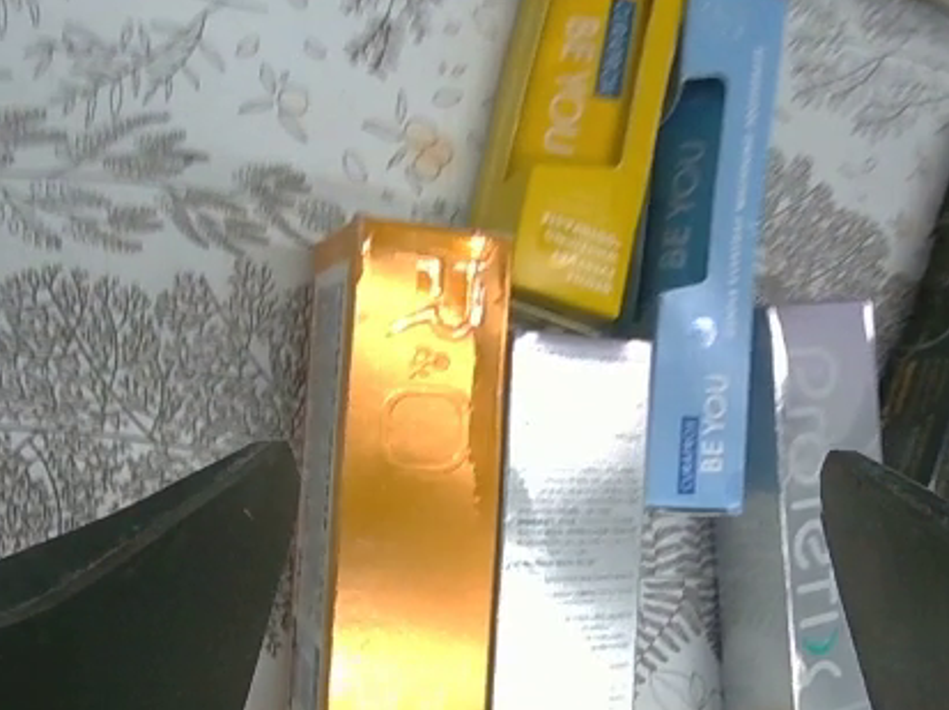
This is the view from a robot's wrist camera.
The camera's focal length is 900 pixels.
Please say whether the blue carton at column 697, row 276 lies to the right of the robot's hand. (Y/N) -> Y
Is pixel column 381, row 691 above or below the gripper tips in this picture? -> below
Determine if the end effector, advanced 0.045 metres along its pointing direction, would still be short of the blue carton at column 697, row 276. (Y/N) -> Y
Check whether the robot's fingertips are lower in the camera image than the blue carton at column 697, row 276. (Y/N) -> Y
